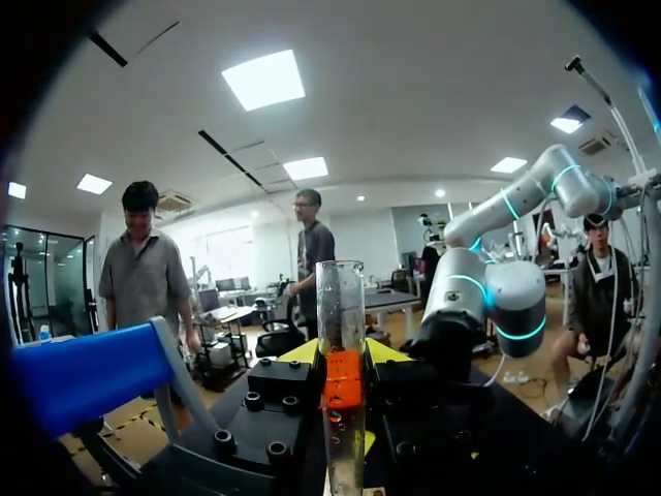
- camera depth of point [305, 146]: 251.7 cm.
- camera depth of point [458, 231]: 58.9 cm.
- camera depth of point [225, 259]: 518.4 cm.
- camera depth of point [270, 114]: 177.1 cm.
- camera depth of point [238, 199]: 384.6 cm.
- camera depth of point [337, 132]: 230.4 cm.
